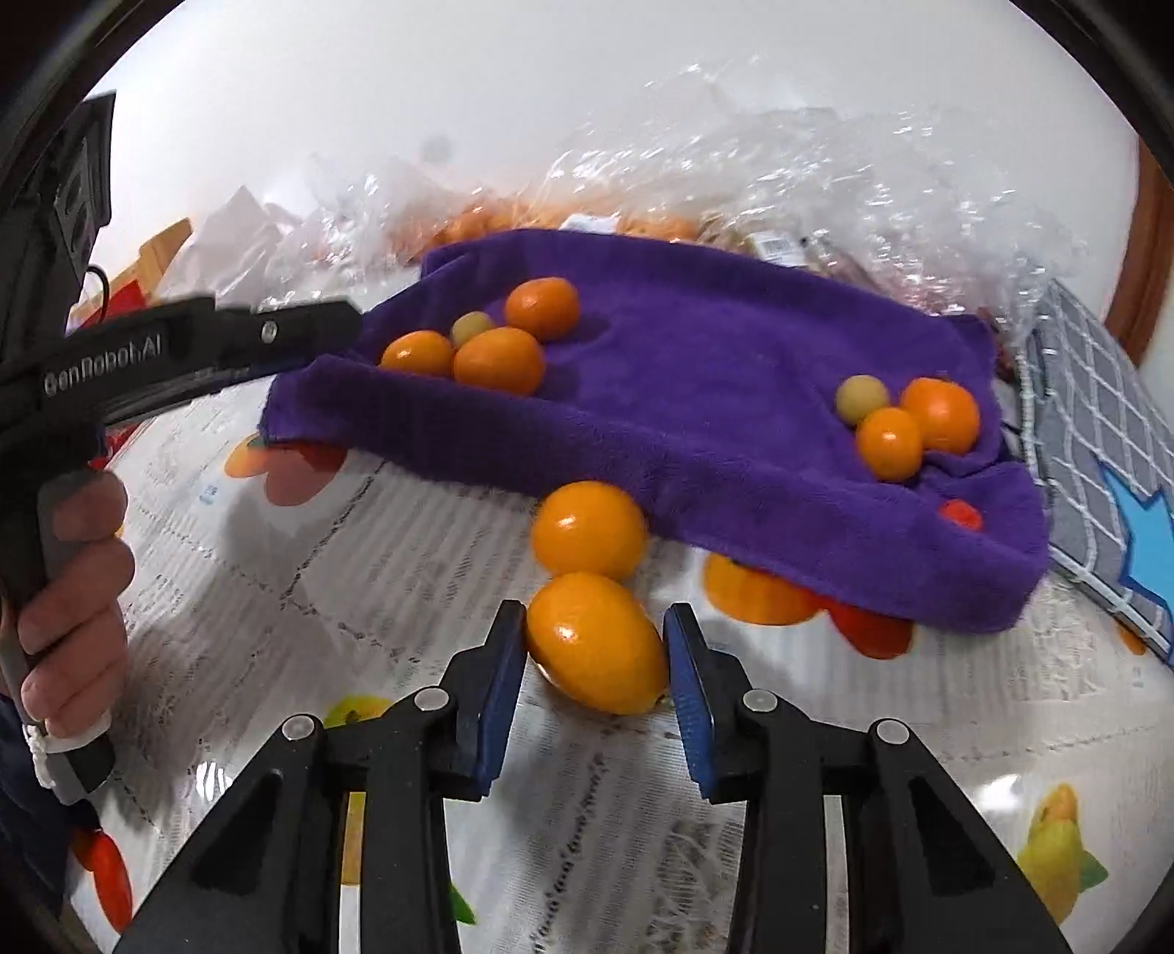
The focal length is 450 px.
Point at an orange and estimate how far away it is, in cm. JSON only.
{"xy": [593, 641], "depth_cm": 10.3}
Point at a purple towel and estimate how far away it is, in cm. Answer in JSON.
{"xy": [698, 372], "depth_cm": 21.6}
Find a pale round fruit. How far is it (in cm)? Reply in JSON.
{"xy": [862, 395], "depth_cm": 17.5}
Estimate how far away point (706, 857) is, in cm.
8.7
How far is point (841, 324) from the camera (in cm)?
24.4
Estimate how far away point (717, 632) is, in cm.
13.3
